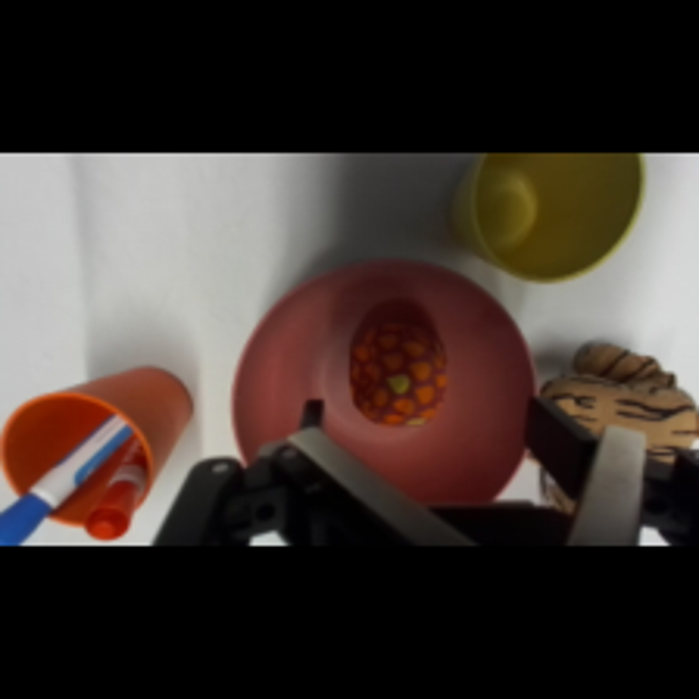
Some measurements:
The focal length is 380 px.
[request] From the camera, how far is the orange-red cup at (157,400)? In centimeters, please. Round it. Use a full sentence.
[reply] Measured from the camera, the orange-red cup at (157,400) is 23 cm away.
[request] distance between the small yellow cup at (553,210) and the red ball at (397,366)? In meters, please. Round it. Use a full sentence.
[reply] The actual distance between the small yellow cup at (553,210) and the red ball at (397,366) is close to 0.13 m.
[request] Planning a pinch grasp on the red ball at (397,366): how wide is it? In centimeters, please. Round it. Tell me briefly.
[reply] Edge to edge, the red ball at (397,366) spans 6 cm.
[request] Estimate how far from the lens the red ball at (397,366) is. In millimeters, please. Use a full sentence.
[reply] In this image, the depth of the red ball at (397,366) is roughly 222 mm.
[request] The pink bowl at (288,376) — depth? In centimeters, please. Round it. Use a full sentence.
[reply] In this image, the depth of the pink bowl at (288,376) is roughly 25 cm.
